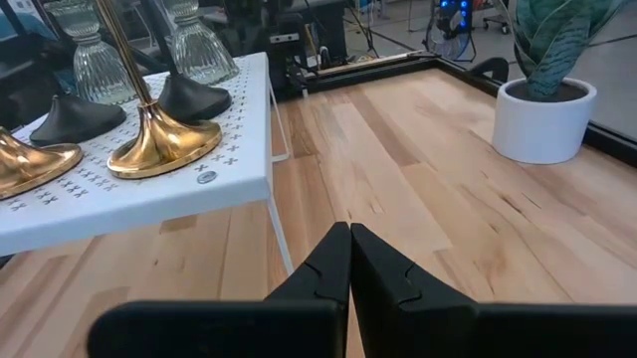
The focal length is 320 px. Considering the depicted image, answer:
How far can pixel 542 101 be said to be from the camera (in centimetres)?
37.1

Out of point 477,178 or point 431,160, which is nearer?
point 477,178

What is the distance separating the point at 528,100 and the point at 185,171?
38.9 centimetres

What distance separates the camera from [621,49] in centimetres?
312.5

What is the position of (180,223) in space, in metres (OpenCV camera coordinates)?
(-0.170, 0.052, 0.396)

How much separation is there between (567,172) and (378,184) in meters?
0.210

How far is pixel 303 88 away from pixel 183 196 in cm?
61.4

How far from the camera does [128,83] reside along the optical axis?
33.5cm

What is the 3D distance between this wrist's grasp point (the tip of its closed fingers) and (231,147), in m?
0.104

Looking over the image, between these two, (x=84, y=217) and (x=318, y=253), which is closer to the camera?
(x=318, y=253)

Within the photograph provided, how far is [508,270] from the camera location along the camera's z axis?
10.52 inches

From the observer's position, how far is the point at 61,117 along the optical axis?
243mm

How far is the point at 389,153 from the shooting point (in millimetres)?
458

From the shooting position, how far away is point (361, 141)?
50.4cm

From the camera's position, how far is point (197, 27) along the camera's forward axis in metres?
0.313

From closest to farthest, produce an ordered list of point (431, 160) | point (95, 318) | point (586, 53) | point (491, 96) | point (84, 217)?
point (84, 217)
point (95, 318)
point (431, 160)
point (491, 96)
point (586, 53)

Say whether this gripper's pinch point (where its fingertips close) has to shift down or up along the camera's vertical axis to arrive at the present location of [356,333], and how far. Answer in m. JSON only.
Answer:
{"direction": "down", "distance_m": 0.096}

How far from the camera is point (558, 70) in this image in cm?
34.7

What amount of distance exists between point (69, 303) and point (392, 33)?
5147 millimetres

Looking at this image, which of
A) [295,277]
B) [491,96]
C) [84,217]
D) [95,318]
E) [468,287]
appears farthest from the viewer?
[491,96]

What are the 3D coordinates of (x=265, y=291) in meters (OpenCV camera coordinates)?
(-0.048, 0.100, 0.291)

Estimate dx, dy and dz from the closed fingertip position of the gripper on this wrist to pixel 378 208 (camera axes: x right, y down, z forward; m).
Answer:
(0.056, 0.012, 0.254)

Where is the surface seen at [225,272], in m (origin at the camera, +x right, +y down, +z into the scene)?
(-0.092, 0.090, 0.317)

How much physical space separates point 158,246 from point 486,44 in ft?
14.931

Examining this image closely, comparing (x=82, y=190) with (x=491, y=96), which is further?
(x=491, y=96)

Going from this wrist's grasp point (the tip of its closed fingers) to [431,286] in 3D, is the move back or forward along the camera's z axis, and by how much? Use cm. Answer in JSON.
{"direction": "back", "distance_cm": 4.7}

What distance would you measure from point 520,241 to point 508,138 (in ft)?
0.507
